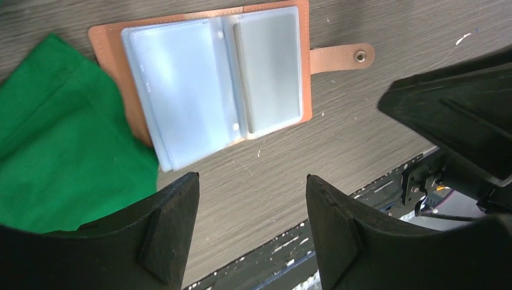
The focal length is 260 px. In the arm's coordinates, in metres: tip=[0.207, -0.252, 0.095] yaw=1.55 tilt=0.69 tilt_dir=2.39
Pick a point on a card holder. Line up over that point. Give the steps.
Card holder: pixel (210, 106)
Where the gripper would land: (211, 141)
Error right in the image ≈ 0.001 m
Error up in the image ≈ 0.028 m
Image right, in the arm's axes = (cos(yaw), sin(yaw)) = (cos(1.55), sin(1.55)) = (0.021, 1.000)
Image up, in the arm's axes = (-sin(yaw), cos(yaw)) = (-1.000, 0.021)
Move = error right × image right + error up × image up = 0.001 × (0.021, 1.000) + 0.028 × (-1.000, 0.021) = (-0.028, 0.002) m
Target = tip + move = (0.207, -0.252) + (-0.028, 0.002) = (0.179, -0.250) m
Distance to move = √((-0.028)² + 0.002²) = 0.028 m
Lined up already (within 0.02 m)? 0.028 ≥ 0.02, so no
